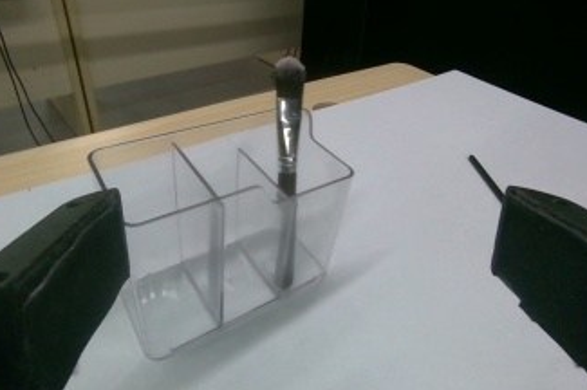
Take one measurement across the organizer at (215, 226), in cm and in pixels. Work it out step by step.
True size ≈ 11.4 cm
Opposite edges: (211, 126), (255, 312)
Apparent size = √((255 - 211)² + (312 - 126)²) = 191 px
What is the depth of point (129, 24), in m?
1.355
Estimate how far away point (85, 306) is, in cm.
7.4
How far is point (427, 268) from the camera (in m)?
0.281
